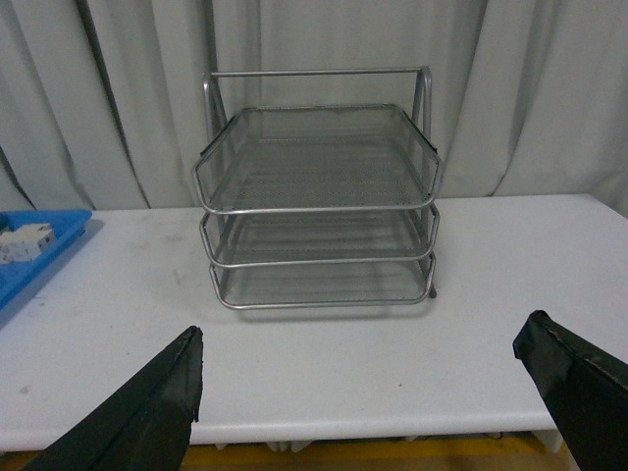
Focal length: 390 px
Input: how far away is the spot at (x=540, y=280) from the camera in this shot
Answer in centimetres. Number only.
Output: 52.7
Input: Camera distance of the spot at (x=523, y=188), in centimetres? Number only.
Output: 72.3
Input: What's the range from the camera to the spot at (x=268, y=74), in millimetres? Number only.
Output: 592
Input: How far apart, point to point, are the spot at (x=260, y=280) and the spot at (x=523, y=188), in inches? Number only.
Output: 20.5
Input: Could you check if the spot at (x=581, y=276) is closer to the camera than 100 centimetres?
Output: yes
